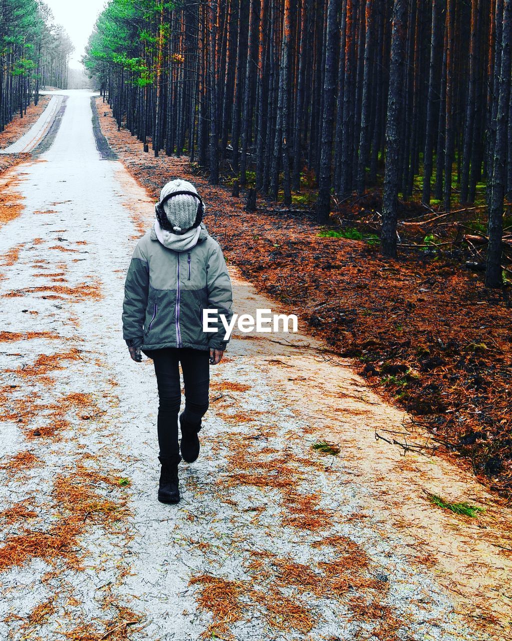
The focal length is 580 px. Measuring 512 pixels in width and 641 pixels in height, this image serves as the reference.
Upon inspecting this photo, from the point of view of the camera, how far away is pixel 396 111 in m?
10.9

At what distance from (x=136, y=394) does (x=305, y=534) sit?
2490 millimetres

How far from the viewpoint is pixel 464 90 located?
105 ft

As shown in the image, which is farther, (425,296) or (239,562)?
(425,296)

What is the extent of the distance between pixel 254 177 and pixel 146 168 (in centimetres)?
608

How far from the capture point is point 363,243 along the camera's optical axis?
498 inches

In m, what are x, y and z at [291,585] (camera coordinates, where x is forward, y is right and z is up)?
(3.07, 0.19, -1.41)

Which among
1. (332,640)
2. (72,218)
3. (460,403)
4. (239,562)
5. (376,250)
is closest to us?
(332,640)

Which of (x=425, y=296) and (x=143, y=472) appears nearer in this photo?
(x=143, y=472)

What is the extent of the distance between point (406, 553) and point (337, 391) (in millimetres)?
2524

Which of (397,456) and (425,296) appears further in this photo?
(425,296)

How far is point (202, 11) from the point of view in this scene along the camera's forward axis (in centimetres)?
2717

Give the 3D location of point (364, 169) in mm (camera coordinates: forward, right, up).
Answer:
(19766, 3715, 5174)

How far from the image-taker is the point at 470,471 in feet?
14.6

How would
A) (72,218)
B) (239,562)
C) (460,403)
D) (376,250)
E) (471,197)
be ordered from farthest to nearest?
(471,197)
(72,218)
(376,250)
(460,403)
(239,562)

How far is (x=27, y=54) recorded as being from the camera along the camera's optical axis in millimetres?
68938

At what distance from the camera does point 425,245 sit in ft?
39.6

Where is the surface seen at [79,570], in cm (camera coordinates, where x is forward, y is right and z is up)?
(308, -94, -134)

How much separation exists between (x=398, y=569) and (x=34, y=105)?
80268 mm

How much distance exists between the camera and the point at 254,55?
28234 mm

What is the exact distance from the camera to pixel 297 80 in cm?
2455

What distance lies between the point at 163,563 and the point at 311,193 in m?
19.9

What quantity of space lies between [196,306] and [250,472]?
1.35 metres
